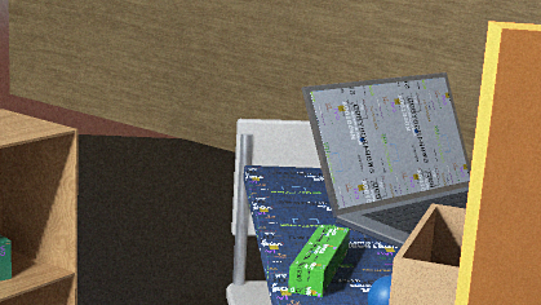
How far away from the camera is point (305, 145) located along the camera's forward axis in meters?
2.49

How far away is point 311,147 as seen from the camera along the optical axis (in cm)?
249.7

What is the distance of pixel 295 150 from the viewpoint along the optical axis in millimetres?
2493

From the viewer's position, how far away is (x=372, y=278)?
1.46 m

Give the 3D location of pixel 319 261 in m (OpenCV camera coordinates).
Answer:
(0.063, 0.141, 1.413)

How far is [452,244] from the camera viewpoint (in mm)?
1232

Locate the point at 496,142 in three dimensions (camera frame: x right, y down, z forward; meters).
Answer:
(0.099, -0.005, 0.476)

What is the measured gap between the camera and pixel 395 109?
71.38 inches

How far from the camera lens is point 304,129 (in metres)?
2.48

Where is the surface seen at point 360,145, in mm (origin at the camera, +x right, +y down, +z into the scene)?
(144, -12, 1745)

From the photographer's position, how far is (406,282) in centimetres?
105.4

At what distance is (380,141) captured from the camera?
177.4cm
